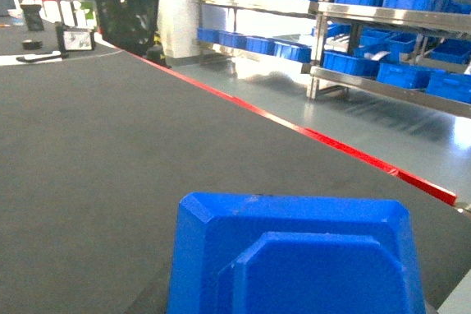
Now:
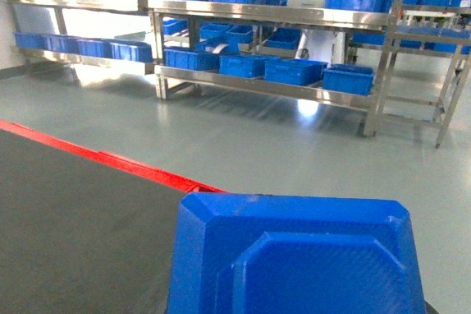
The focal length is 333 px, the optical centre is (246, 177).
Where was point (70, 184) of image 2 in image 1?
[291, 151]
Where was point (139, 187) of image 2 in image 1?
[349, 164]
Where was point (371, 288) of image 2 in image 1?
on the gripper
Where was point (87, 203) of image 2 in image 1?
[309, 168]
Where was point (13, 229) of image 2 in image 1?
[260, 174]
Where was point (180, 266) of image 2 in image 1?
on the gripper
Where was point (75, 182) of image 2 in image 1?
[295, 151]
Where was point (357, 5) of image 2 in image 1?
out of view
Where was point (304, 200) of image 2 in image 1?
on the gripper
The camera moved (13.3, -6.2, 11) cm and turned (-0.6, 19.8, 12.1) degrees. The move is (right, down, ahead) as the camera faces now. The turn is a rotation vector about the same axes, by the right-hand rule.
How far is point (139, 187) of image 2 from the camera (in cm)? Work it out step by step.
Match in image 1: (349, 164)
Lens distortion: small
With the camera's turn undone = (349, 164) rotated by (0.6, -19.8, -12.1) degrees = (227, 153)
Shift in x = 227 - 139 = 88 px
Pixels from centre = 227 - 246 = -19 px
Depth = (focal length * move right - pixels from centre * move ahead) / shift = (333 * 13.3 - (-19) * 11) / 88 = (4428.9 - (-209)) / 88 = 4637.9 / 88 = 52.7 cm
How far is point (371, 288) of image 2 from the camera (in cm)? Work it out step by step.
Match in image 1: it moves with the camera, so can't triangulate
Estimated depth: about 6.2 cm
